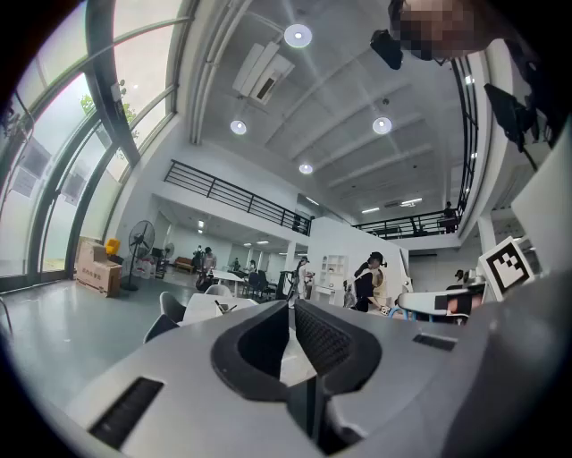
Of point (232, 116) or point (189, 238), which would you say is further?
point (189, 238)

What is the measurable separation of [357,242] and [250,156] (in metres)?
5.019

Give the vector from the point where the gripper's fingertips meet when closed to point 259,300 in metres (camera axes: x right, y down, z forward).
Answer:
(-0.890, 2.061, 3.710)

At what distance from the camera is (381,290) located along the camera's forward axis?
3024mm

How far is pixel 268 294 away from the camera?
4180mm

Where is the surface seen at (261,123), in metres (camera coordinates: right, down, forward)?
(-0.975, -3.883, 4.068)

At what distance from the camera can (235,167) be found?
14.695ft

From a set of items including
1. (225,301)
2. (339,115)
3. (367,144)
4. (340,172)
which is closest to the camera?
(225,301)

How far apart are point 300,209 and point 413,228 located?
215.71 inches

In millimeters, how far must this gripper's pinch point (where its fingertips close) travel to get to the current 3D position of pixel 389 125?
4291

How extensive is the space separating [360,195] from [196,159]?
7.659 meters

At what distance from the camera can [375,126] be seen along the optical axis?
2519 mm

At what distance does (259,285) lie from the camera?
3.482 meters

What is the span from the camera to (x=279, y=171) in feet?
17.821

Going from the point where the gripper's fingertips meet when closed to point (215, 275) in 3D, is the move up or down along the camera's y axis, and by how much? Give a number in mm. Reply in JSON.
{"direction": "down", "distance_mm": 822}

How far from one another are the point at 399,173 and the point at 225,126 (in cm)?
748.3

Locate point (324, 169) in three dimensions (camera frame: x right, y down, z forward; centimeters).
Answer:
(168.6, -286.0, 580.6)

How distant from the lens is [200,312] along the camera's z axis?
728mm

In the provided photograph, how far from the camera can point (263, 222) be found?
4.676m

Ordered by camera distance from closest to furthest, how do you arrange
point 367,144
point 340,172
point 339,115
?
1. point 339,115
2. point 367,144
3. point 340,172

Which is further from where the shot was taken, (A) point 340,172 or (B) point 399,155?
(A) point 340,172

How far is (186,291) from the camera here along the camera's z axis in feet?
10.158

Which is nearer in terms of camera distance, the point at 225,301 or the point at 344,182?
the point at 225,301

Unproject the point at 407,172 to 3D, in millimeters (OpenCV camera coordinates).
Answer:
(5199, -2572, 4443)

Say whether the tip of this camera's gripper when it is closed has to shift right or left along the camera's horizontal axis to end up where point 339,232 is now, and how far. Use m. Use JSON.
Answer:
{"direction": "right", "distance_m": 1.797}

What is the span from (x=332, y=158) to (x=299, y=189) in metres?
1.936

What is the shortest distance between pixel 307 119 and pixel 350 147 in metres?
1.923
